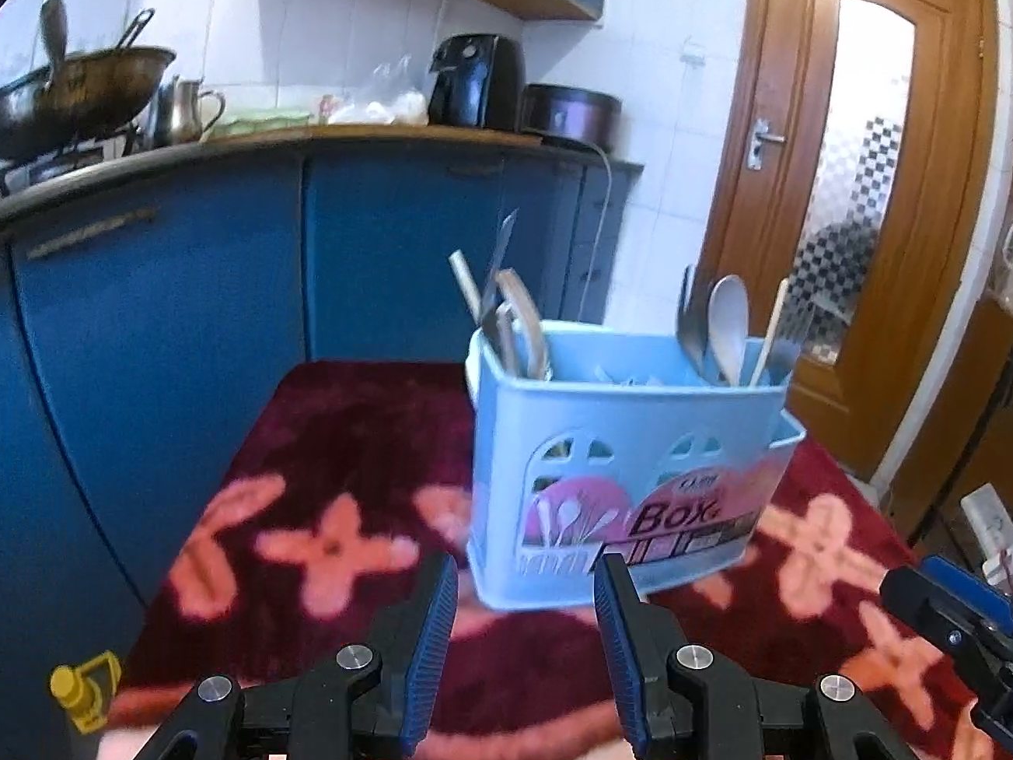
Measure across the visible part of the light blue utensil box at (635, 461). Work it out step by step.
Actual size ≈ 14.2 cm
Edges: (635, 334), (636, 584)
Apparent size = √((636 - 635)² + (584 - 334)²) = 250 px
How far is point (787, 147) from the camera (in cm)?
111.3
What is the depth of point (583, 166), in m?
1.103
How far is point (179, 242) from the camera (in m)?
0.384
